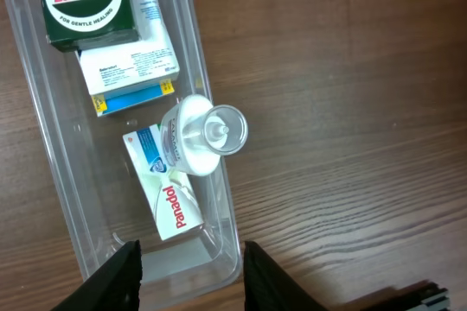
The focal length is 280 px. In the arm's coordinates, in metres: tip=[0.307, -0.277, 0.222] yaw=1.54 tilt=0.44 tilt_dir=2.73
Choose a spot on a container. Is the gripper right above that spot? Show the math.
Container: pixel (47, 147)
Where the gripper would land: (160, 178)
Error right in the picture ≈ -0.087 m
Error up in the picture ≈ 0.034 m
Picture right, in the arm's axes = (cos(yaw), sin(yaw)) = (cos(1.54), sin(1.54)) = (0.031, 1.000)
Picture up, in the arm's axes = (-sin(yaw), cos(yaw)) = (-1.000, 0.031)
Move = error right × picture right + error up × picture up = -0.087 × (0.031, 1.000) + 0.034 × (-1.000, 0.031) = (-0.037, -0.086) m
Target = tip + move = (0.307, -0.277) + (-0.037, -0.086) = (0.270, -0.363) m
Distance to move = √((-0.037)² + (-0.086)²) = 0.094 m
Lined up (within 0.02 m)? 0.094 ≥ 0.02, so no
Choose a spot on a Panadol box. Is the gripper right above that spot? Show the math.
Panadol box: pixel (169, 194)
Where the gripper would land: (160, 178)
Error right in the picture ≈ 0.009 m
Error up in the picture ≈ -0.017 m
Picture right, in the arm's axes = (cos(yaw), sin(yaw)) = (cos(1.54), sin(1.54)) = (0.031, 1.000)
Picture up, in the arm's axes = (-sin(yaw), cos(yaw)) = (-1.000, 0.031)
Move = error right × picture right + error up × picture up = 0.009 × (0.031, 1.000) + (-0.017) × (-1.000, 0.031) = (0.017, 0.008) m
Target = tip + move = (0.307, -0.277) + (0.017, 0.008) = (0.324, -0.269) m
Distance to move = √(0.017² + 0.008²) = 0.019 m
Lined up (within 0.02 m)? 0.019 < 0.02, so yes
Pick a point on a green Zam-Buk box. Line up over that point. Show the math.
Green Zam-Buk box: pixel (86, 18)
Where the gripper would land: (160, 178)
Error right in the picture ≈ -0.059 m
Error up in the picture ≈ 0.129 m
Picture right, in the arm's axes = (cos(yaw), sin(yaw)) = (cos(1.54), sin(1.54)) = (0.031, 1.000)
Picture up, in the arm's axes = (-sin(yaw), cos(yaw)) = (-1.000, 0.031)
Move = error right × picture right + error up × picture up = -0.059 × (0.031, 1.000) + 0.129 × (-1.000, 0.031) = (-0.131, -0.055) m
Target = tip + move = (0.307, -0.277) + (-0.131, -0.055) = (0.176, -0.332) m
Distance to move = √((-0.131)² + (-0.055)²) = 0.142 m
Lined up before moving (within 0.02 m)? 0.142 ≥ 0.02, so no
